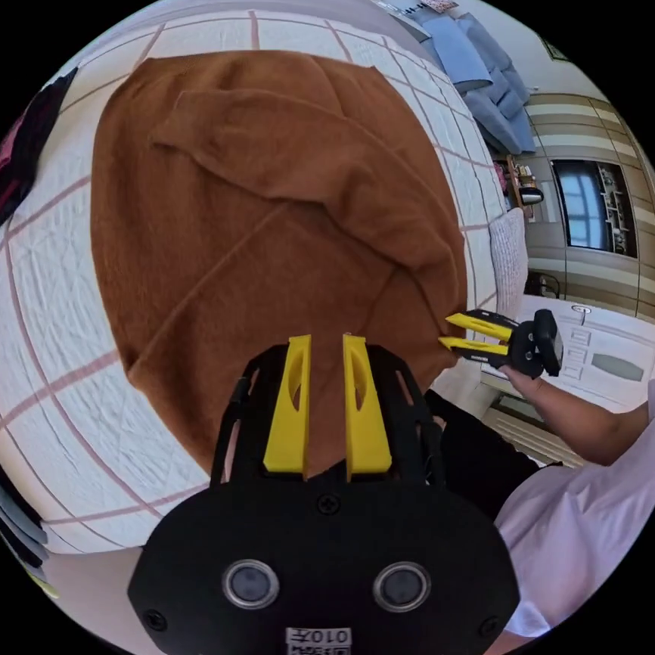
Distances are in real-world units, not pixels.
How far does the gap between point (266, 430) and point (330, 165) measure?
274 millimetres

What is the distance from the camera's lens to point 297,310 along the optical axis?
0.725ft

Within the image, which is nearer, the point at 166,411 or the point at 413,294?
the point at 166,411

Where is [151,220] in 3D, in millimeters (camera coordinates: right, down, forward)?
(-163, -104, 143)

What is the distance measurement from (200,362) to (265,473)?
165 millimetres

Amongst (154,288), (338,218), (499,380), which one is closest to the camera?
(154,288)

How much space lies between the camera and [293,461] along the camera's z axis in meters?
0.061

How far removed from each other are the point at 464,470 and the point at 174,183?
22.98 inches

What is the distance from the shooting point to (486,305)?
0.505 m

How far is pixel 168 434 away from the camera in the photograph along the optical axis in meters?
0.178

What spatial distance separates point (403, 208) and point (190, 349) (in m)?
0.318

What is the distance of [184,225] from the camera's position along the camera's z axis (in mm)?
160

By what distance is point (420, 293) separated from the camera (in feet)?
1.046

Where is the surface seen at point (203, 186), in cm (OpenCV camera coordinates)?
(-11.9, -14.1, 16.1)

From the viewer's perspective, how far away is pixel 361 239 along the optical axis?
0.244m

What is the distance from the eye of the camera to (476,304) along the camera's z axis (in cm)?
46.7

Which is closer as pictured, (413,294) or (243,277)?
(243,277)

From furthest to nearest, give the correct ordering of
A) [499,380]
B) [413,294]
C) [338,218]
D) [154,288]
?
1. [499,380]
2. [413,294]
3. [338,218]
4. [154,288]

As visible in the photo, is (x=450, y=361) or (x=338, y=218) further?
(x=450, y=361)

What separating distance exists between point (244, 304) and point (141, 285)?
105mm

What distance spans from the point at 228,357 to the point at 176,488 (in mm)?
207

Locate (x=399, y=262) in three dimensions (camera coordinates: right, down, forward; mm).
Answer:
(100, -91, 278)

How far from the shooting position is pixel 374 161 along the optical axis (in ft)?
0.787
